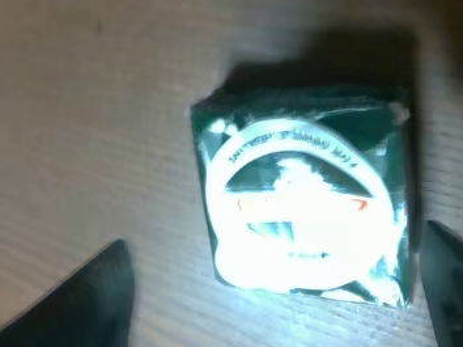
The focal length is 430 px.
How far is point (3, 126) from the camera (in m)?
0.188
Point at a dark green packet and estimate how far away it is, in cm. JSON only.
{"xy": [305, 159], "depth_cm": 11.6}
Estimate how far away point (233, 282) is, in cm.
13.6
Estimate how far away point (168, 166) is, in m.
0.164
